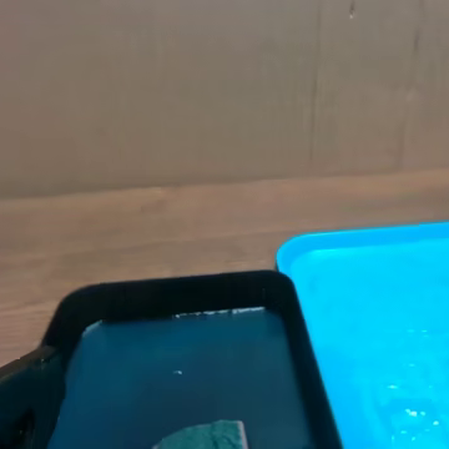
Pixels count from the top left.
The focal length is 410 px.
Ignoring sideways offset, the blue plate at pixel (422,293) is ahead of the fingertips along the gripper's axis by 0.238 m.
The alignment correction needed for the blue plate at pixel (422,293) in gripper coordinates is 0.150 m to the right and 0.150 m down.
